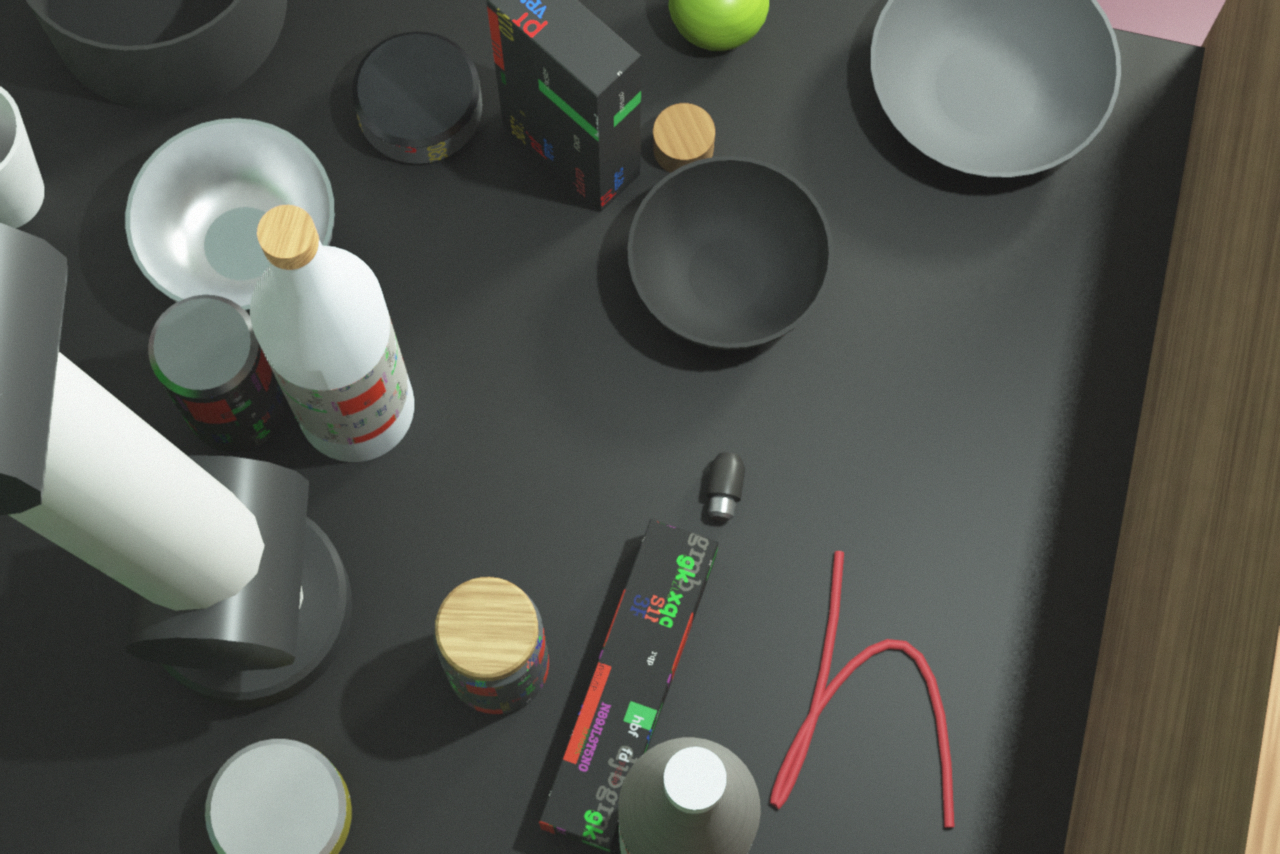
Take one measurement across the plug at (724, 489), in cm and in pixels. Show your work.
True size ≈ 4.4 cm
Edges: (720, 520), (729, 453)
Size in pixels = √((729 - 720)² + (520 - 453)²) = 68 px
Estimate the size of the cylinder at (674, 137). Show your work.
True size ≈ 4.3 cm
Edges: (653, 146), (712, 123)
Size in pixels = √((712 - 653)² + (146 - 123)²) = 63 px
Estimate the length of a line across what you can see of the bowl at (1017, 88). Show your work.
True size ≈ 16.1 cm
Edges: (875, 88), (1118, 88)
Size in pixels = 1118 - 875 = 243 px
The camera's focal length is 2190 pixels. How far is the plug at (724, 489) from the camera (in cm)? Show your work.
Depth = focal length × true size / size in pixels = 2190 × 4.4 / 68 = 141.7 cm
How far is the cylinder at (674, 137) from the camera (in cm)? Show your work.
Depth = focal length × true size / size in pixels = 2190 × 4.3 / 63 = 149.5 cm
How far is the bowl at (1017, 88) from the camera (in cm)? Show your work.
Depth = focal length × true size / size in pixels = 2190 × 16.1 / 243 = 145.1 cm
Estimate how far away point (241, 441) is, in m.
1.398
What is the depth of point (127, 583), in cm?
117.2
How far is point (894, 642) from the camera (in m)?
1.380
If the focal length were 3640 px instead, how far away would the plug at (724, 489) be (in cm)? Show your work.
Depth = focal length × true size / size in pixels = 3640 × 4.4 / 68 = 235.5 cm
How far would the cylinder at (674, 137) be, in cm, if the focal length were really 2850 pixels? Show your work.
Depth = focal length × true size / size in pixels = 2850 × 4.3 / 63 = 194.5 cm
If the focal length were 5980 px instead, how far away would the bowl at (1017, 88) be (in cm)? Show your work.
Depth = focal length × true size / size in pixels = 5980 × 16.1 / 243 = 396.2 cm
